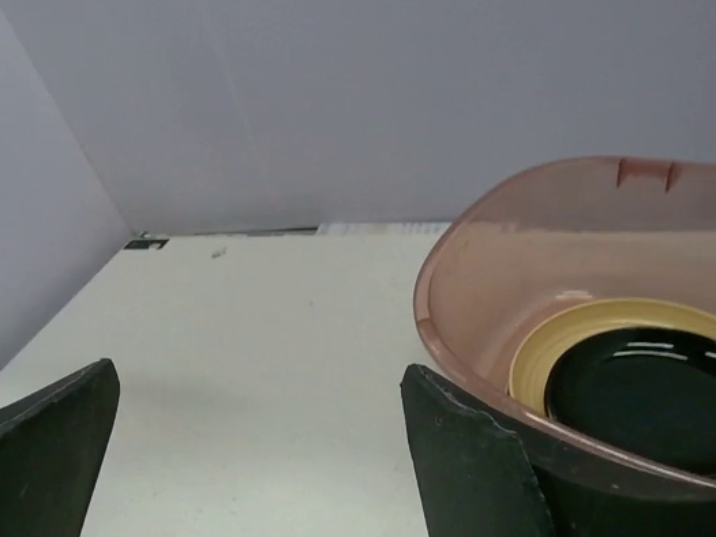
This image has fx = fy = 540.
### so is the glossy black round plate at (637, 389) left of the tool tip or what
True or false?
false

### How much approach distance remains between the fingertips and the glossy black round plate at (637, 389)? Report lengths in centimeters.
15.4 centimeters ahead.

